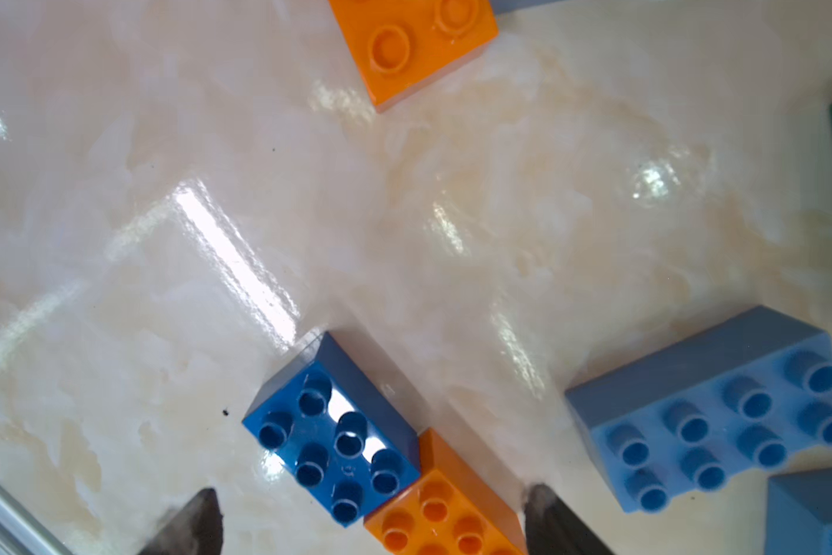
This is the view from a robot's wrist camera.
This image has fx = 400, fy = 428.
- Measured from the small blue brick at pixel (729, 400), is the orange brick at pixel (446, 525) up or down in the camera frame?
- Down.
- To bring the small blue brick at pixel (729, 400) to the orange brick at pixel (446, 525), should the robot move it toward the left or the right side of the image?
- Left.
